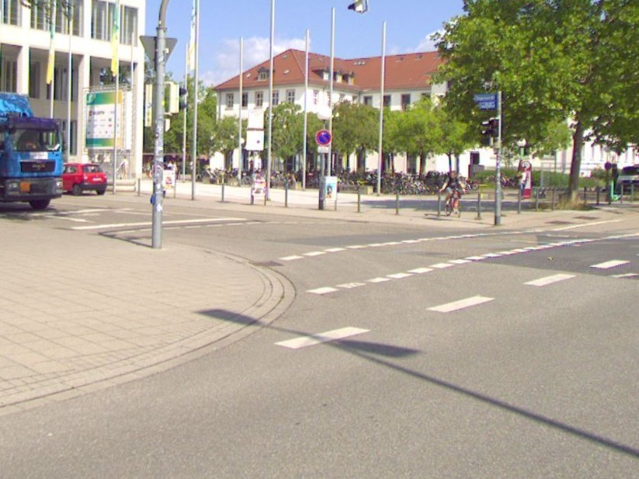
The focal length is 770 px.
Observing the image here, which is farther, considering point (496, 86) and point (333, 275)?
point (496, 86)

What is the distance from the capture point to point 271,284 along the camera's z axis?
10.7m

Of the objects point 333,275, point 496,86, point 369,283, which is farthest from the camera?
point 496,86

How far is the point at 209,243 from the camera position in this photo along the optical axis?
1623 centimetres

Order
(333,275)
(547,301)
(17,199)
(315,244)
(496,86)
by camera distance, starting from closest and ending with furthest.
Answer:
(547,301) < (333,275) < (315,244) < (17,199) < (496,86)

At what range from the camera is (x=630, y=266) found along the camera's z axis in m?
13.8

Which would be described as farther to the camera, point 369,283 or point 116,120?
point 116,120

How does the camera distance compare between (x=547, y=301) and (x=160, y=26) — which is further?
(x=160, y=26)

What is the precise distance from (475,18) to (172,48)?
20872mm

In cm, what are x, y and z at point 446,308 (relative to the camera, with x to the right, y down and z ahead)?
(140, 75, 941)

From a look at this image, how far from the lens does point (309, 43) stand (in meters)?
49.5

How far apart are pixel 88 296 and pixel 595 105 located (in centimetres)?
2456

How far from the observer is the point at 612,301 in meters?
10.2

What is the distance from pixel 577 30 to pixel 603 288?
19393mm

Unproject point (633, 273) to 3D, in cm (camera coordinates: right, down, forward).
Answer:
(464, 46, 1291)

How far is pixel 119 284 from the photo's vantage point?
381 inches

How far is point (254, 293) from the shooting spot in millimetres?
9875

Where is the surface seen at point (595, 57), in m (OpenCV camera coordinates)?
(9.71, -6.39, 29.74)

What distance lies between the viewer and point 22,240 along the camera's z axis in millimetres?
14474

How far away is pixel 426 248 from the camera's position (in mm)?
15680

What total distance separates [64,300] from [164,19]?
25.6 ft

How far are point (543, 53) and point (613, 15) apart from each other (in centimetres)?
347

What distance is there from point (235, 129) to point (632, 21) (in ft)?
109
